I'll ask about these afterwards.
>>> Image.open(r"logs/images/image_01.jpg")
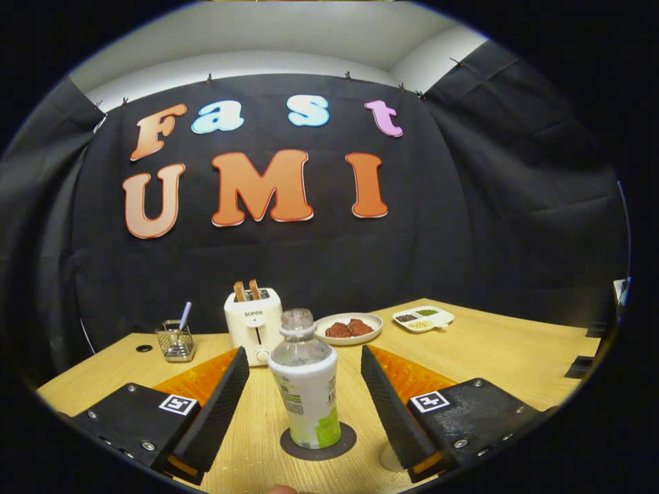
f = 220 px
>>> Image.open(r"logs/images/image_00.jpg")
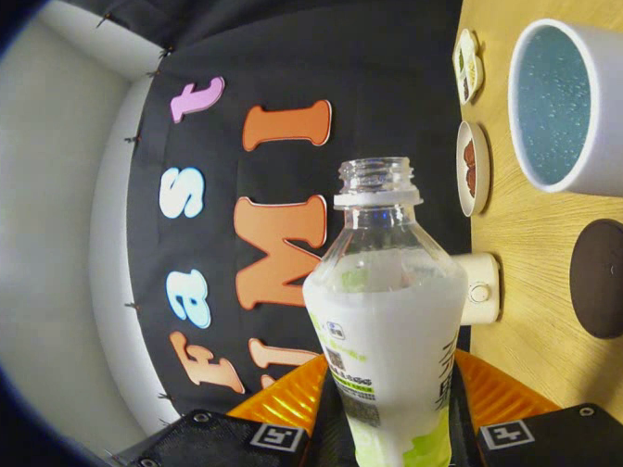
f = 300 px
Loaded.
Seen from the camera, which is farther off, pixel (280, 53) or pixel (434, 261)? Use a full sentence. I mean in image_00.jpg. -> From the camera's viewpoint, the farther of pixel (280, 53) and pixel (434, 261) is pixel (280, 53).
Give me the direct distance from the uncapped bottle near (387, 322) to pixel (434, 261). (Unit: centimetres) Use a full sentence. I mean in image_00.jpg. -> The distance separating the uncapped bottle near (387, 322) and pixel (434, 261) is roughly 2.7 cm.
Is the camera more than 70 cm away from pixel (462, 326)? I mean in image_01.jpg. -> No.
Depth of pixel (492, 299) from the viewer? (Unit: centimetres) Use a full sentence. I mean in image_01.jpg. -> The z-distance from the camera to pixel (492, 299) is 81.8 cm.
